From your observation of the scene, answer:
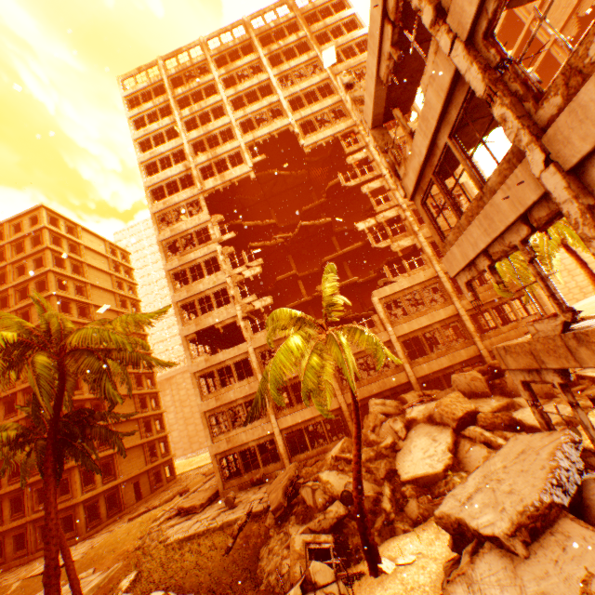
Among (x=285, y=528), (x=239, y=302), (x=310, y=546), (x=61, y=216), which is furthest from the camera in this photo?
(x=61, y=216)

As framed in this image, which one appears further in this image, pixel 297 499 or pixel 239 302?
pixel 239 302

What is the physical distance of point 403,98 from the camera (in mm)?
10281

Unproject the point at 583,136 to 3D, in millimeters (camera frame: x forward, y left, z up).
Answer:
(4012, -3855, 2175)

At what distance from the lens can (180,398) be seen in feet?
225

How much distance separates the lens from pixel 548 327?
20.4ft

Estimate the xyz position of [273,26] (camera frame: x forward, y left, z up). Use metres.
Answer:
(30.31, 2.42, 27.61)

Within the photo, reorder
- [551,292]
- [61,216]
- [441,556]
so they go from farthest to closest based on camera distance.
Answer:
1. [61,216]
2. [441,556]
3. [551,292]

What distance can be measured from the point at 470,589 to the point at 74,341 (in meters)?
12.7

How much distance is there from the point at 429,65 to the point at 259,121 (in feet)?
82.2

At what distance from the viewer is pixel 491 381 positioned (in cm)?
1591

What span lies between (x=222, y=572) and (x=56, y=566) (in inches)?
231

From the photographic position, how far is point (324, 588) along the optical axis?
6777 mm

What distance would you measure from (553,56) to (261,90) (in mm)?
26306

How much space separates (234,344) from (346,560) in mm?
25437

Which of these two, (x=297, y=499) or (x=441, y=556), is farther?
(x=297, y=499)

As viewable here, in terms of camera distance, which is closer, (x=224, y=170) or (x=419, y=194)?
(x=419, y=194)

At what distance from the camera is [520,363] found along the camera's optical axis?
7566 millimetres

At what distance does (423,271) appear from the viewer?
21812 mm

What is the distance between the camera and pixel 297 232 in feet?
91.9

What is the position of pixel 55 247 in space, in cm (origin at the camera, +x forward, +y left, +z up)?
(3562, 2900, 596)

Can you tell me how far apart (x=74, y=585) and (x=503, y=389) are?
1974 cm

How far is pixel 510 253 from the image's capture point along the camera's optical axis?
6.57m
